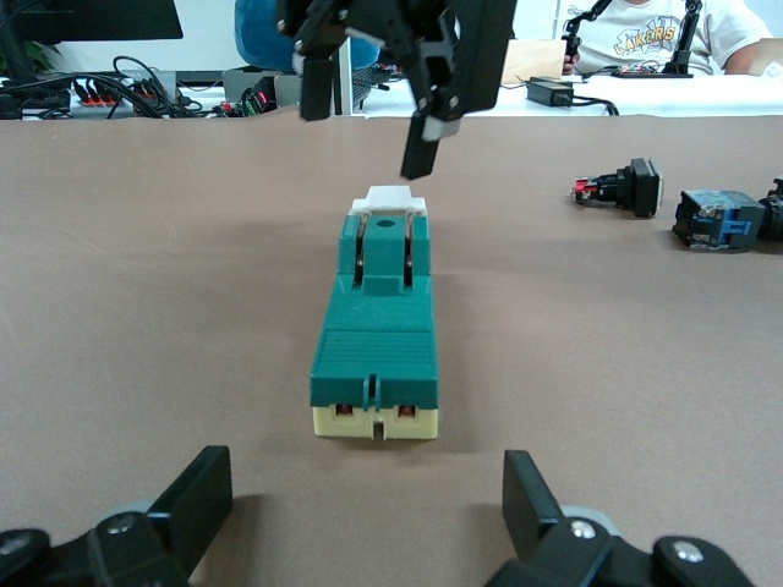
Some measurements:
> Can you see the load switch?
Yes
